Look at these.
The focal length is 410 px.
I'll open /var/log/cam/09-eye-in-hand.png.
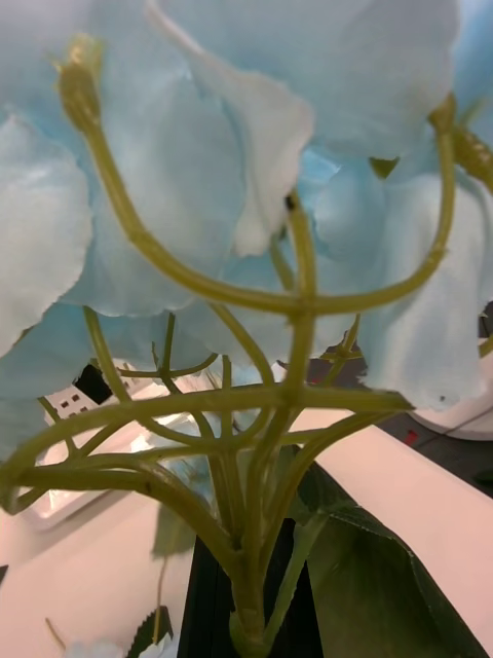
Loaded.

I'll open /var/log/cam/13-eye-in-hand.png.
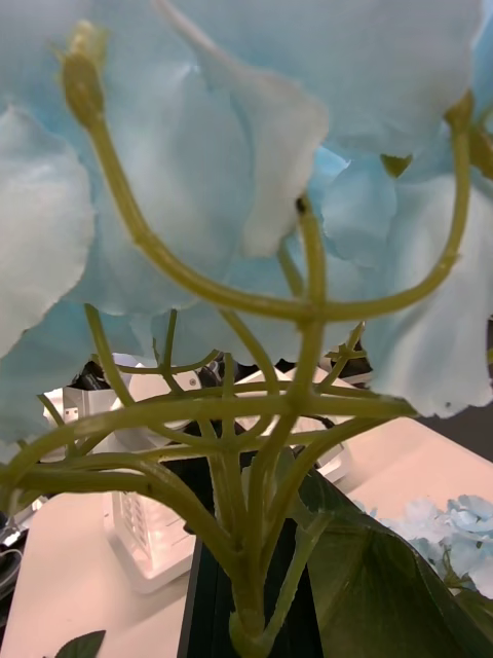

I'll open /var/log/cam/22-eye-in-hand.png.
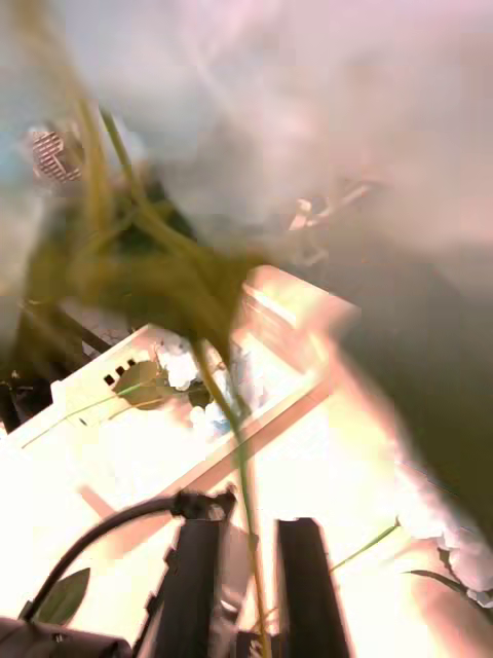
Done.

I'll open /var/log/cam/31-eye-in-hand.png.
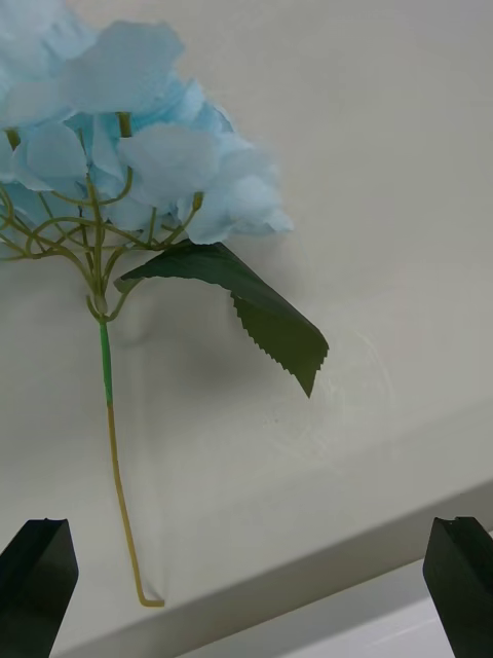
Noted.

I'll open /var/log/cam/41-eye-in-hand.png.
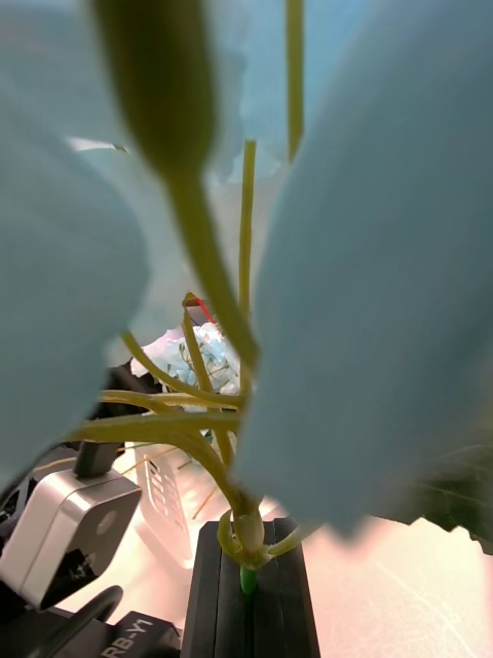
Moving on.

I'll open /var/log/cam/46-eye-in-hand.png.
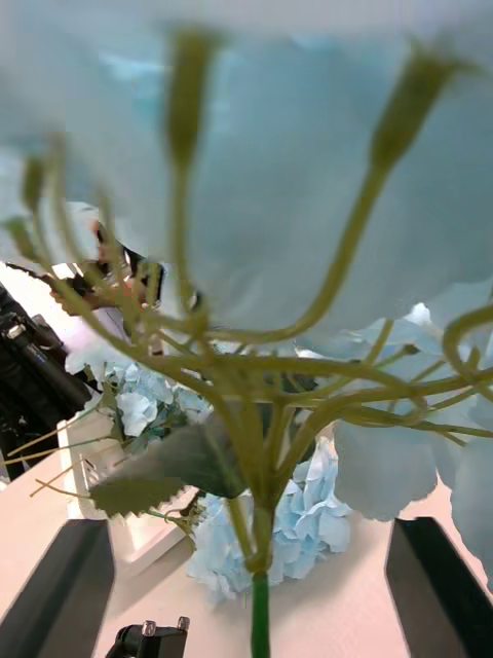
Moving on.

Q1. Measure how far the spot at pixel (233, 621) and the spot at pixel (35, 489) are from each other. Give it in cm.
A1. 50.7

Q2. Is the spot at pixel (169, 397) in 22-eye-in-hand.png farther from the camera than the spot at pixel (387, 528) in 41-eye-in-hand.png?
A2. Yes

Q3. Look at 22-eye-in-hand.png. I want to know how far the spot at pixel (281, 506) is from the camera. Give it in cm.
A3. 50.0

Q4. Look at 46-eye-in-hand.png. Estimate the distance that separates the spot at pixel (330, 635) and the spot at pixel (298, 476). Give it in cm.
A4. 14.5

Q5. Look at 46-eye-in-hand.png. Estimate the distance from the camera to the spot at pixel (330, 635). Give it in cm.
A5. 37.5

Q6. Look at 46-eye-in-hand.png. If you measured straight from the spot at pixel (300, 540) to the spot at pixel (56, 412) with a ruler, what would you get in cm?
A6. 79.5

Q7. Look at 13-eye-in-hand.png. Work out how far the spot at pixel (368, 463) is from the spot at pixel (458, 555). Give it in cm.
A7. 28.4

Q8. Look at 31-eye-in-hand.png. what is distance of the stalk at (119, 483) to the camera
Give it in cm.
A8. 22.1

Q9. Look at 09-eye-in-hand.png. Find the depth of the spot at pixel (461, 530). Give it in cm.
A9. 46.0

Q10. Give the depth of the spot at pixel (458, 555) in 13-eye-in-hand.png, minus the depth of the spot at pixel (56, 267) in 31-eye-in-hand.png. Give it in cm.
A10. 16.1

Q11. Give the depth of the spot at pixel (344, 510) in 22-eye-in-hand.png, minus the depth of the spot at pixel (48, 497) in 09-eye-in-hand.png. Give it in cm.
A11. -23.4

